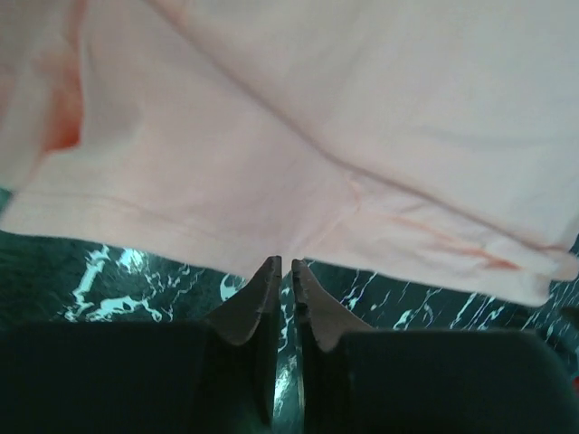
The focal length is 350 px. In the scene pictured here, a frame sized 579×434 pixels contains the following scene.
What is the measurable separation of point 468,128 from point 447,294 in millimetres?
198

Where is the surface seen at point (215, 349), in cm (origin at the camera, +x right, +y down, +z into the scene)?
(-0.9, 1.5, 4.2)

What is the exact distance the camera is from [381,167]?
0.285m

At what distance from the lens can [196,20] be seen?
0.615 ft

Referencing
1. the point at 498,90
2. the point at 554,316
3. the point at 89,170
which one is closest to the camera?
the point at 89,170

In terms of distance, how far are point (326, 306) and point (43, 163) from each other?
173 millimetres

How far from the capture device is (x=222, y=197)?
23.4cm

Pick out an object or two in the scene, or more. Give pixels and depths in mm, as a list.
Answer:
- pink cloth (316, 135): 246 mm

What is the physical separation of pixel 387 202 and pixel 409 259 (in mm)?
77

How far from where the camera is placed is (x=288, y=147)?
0.784ft

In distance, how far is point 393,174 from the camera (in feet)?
0.962

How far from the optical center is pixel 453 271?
0.383m

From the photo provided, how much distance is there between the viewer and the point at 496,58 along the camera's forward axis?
0.949 feet

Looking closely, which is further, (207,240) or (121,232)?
(207,240)

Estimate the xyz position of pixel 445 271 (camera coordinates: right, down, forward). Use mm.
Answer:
(166, 55, 377)

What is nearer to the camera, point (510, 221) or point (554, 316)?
point (510, 221)

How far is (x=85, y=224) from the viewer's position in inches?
7.92

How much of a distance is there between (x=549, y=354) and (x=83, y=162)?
0.214 metres
